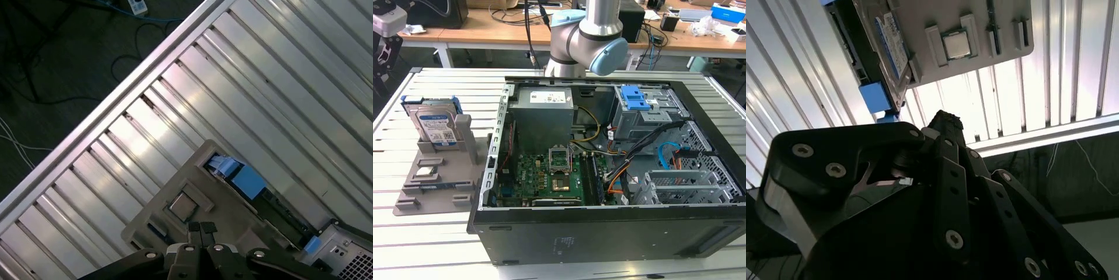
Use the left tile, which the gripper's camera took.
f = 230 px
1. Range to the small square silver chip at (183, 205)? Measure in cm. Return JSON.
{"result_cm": 35.2}
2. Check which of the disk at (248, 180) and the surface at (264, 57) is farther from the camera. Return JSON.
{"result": "surface at (264, 57)"}
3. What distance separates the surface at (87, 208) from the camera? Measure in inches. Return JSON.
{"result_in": 14.4}
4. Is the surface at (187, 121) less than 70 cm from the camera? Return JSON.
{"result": true}
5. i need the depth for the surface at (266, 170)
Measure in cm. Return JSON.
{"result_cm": 37.5}
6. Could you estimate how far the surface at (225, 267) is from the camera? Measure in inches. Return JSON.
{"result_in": 3.9}
